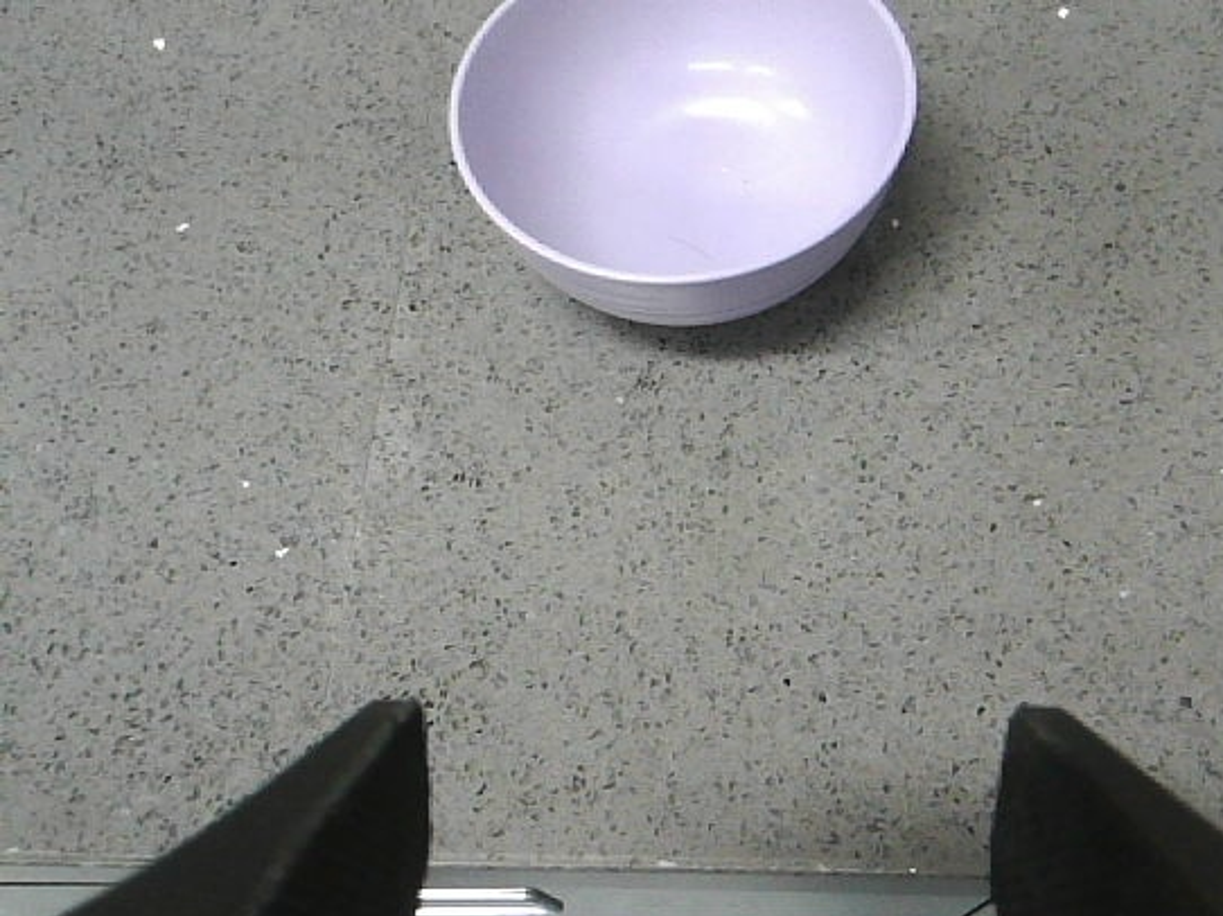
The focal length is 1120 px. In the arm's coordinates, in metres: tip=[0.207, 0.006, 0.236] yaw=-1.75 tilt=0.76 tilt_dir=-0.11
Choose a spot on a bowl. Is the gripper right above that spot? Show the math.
Bowl: at (680, 156)
Going straight down, the gripper lands at: (742, 887)
Gap right in the image ≈ -0.023 m
Gap up in the image ≈ 0.227 m
Image right, in the arm's axes = (cos(yaw), sin(yaw)) = (cos(-1.75), sin(-1.75)) = (-0.178, -0.984)
Image up, in the arm's axes = (-sin(yaw), cos(yaw)) = (0.984, -0.178)
Move = gap right × image right + gap up × image up = -0.023 × (-0.178, -0.984) + 0.227 × (0.984, -0.178) = (0.227, -0.018) m
New position = tip + move = (0.207, 0.006) + (0.227, -0.018) = (0.434, -0.012) m
Length of the move = √(0.227² + (-0.018)²) = 0.228 m
Lined up (within 0.02 m)? 0.228 ≥ 0.02, so no
